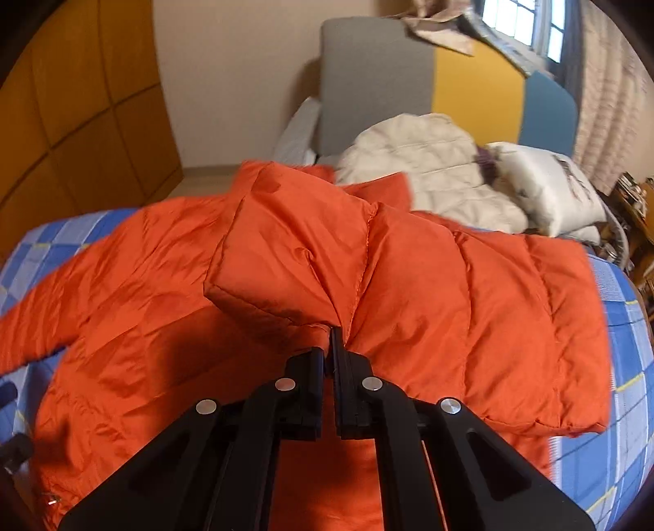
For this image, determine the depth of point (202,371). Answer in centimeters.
About 14.4 centimeters.

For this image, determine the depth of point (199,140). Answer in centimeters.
About 112.2 centimeters.

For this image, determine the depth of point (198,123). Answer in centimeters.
About 104.1 centimeters.

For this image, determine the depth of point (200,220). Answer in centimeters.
About 24.1 centimeters.

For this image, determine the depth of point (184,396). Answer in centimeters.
About 13.1 centimeters.

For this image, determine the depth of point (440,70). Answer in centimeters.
About 55.0 centimeters.

